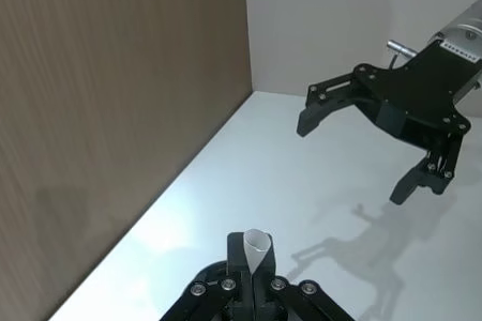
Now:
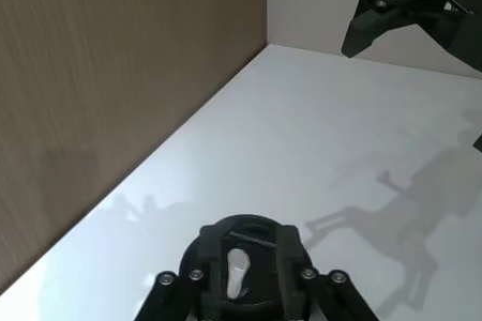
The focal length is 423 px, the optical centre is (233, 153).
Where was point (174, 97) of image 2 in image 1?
[175, 147]
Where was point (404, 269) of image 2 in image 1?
[375, 288]
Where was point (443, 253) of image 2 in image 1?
[408, 273]
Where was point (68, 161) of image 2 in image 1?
[91, 209]
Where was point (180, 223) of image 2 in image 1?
[186, 258]
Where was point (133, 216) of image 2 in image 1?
[146, 254]
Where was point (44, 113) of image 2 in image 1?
[74, 173]
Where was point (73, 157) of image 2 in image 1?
[95, 206]
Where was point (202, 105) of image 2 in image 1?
[199, 150]
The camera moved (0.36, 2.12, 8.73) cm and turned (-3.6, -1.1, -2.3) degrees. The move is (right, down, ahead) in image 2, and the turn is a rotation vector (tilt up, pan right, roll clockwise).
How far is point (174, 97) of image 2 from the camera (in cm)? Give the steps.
Same point in image 1: (175, 147)
Lens distortion: small
Without the rotation = (175, 147) rotated by (3.6, 1.1, 2.3) degrees = (184, 118)
Disparity in y = 118 - 97 = 21 px
Pixels from centre = 118 - 153 = -35 px
Depth = (focal length * move down - pixels from centre * move ahead) / disparity = (423 * 2.12 - (-35) * 8.73) / 21 = (896.76 - (-305.55)) / 21 = 1202.31 / 21 = 57.3 cm
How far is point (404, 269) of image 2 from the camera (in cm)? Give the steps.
Same point in image 1: (375, 288)
Lens distortion: small
Without the rotation = (375, 288) rotated by (3.6, 1.1, 2.3) degrees = (376, 266)
Disparity in x = 376 - 404 = -28 px
Pixels from centre = 376 - 233 = 143 px
Depth = (focal length * move right - pixels from centre * move ahead) / disparity = (423 * 0.36 - 143 * 8.73) / (-28) = (152.28 - 1248.39) / (-28) = -1096.11 / (-28) = 39.1 cm
